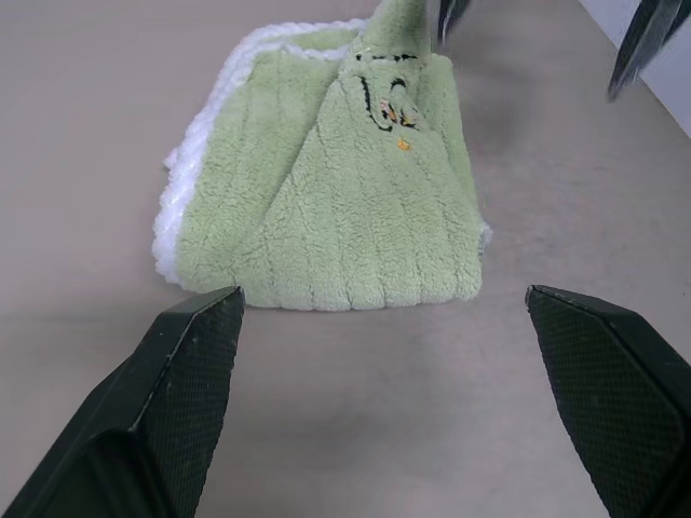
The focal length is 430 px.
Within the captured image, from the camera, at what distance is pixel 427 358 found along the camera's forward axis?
0.522 ft

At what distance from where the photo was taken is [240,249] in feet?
0.503

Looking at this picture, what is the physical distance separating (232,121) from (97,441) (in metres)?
0.159

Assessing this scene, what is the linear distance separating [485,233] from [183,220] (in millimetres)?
117

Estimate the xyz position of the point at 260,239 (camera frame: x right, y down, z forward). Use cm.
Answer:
(-3.1, -0.8, 15.4)

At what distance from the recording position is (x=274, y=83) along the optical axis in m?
0.202

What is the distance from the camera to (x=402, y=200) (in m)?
0.164

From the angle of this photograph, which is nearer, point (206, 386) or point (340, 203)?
point (206, 386)

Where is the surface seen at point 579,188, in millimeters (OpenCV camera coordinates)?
(114, -35, 206)

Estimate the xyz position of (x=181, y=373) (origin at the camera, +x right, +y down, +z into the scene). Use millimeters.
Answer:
(-26, 18, 68)

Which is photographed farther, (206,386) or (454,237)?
(454,237)

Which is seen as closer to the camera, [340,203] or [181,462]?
[181,462]

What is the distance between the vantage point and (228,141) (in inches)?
7.12

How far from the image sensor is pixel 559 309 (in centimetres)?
8.9

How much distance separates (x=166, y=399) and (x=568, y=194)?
7.93 inches

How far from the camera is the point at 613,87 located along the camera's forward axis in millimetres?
145

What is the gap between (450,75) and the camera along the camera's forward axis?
216 millimetres

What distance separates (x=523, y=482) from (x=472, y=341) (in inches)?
1.96

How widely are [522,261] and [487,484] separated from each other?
90mm

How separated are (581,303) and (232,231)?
0.388ft

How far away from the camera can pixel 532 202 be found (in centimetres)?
20.1
